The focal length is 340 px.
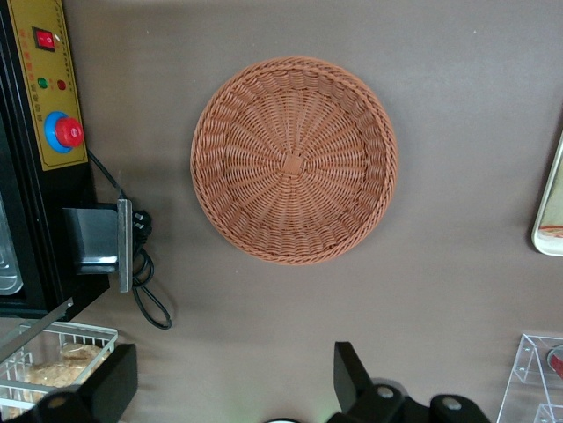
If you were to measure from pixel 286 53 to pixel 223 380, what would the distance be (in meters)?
0.601

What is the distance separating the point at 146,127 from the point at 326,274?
383 mm

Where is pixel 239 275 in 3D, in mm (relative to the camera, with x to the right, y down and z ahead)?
(-78, 105, 603)

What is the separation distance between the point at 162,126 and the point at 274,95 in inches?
7.41

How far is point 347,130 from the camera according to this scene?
0.502 meters

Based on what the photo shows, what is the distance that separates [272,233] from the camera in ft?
1.817

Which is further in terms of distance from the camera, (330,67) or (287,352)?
(287,352)

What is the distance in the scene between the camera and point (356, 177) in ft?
1.708

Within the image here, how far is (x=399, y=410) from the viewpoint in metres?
0.105

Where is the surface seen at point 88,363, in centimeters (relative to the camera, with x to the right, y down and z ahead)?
(-36.5, 27.5, 63.3)

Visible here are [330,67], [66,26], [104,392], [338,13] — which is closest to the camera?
[104,392]

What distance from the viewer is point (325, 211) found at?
1.777 ft

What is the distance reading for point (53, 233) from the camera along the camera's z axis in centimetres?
48.8

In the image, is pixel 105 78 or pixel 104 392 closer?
pixel 104 392

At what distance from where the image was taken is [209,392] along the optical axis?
2.247ft

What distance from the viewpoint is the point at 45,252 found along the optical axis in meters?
0.485

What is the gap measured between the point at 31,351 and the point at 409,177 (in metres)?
0.803

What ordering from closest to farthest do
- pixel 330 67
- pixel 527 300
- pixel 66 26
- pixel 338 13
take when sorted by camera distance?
pixel 330 67 → pixel 338 13 → pixel 66 26 → pixel 527 300

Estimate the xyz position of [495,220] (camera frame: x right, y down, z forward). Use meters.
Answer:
(0.334, 0.008, 0.535)

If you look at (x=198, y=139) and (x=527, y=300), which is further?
(x=527, y=300)

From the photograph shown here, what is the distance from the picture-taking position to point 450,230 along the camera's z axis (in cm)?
54.6

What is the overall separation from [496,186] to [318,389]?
0.482 meters

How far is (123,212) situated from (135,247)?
9.3 centimetres
